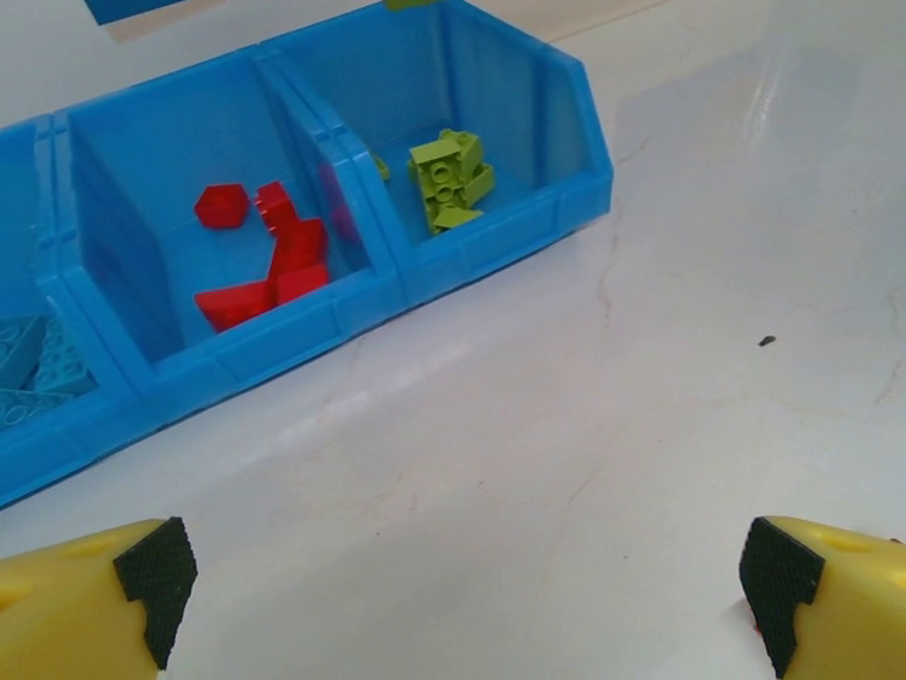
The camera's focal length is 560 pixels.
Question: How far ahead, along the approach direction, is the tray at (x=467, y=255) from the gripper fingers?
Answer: 0.257 meters

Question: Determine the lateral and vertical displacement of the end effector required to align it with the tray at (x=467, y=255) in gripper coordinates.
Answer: right by 0.005 meters; down by 0.029 meters

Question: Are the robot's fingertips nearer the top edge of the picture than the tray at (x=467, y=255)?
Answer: no

